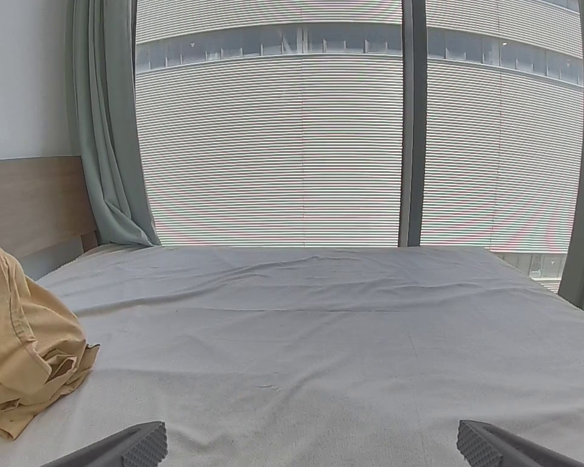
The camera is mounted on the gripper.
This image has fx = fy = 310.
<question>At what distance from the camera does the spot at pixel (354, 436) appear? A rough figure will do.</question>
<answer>0.4 m</answer>
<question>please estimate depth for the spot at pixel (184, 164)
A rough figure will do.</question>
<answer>1.5 m</answer>
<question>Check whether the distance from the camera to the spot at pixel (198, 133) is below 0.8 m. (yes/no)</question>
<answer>no</answer>
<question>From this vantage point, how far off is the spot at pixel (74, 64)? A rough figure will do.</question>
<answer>1.3 m</answer>
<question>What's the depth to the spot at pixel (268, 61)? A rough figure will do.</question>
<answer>1.4 m</answer>
